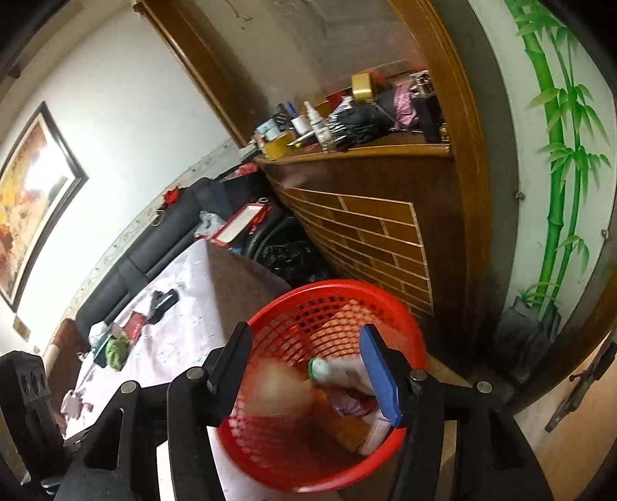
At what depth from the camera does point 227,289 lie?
522 millimetres

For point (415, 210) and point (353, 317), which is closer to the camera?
point (353, 317)

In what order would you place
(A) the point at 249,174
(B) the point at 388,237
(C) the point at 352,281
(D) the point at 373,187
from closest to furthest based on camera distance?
(C) the point at 352,281 < (D) the point at 373,187 < (B) the point at 388,237 < (A) the point at 249,174

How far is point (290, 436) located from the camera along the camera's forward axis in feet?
0.698

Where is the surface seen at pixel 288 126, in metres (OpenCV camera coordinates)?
(-0.051, -0.470, 0.695)

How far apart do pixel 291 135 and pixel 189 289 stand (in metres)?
0.521

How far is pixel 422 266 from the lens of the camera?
0.488 meters

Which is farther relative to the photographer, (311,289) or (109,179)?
(109,179)

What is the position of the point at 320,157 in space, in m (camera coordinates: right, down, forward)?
(0.036, -0.233, 0.469)

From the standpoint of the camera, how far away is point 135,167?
134.7 cm

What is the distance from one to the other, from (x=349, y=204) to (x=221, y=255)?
42.3 centimetres

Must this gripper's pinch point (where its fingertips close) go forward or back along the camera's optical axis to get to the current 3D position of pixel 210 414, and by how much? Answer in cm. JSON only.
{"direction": "back", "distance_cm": 6.5}

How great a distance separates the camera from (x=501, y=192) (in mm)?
243

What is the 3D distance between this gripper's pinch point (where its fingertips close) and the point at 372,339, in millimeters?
41

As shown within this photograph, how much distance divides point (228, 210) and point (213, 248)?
0.685 metres

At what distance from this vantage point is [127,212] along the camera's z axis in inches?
56.78

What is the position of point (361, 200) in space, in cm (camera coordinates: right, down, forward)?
(12.6, -14.3, 49.2)

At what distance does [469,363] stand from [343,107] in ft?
2.650

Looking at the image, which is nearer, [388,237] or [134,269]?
[388,237]

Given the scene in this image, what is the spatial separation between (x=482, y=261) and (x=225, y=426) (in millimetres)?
431

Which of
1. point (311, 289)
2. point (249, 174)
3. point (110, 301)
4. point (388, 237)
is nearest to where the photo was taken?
point (311, 289)

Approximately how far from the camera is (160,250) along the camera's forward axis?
1431 millimetres

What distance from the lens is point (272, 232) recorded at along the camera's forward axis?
44.30 inches

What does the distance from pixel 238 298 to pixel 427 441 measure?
1.703 feet

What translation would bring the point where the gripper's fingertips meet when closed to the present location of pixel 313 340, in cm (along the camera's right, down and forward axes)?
(1.1, 5.7, 16.0)

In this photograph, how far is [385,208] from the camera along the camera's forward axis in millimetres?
450

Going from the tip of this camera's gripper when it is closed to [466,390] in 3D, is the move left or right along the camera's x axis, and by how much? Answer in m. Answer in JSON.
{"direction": "right", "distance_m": 0.062}
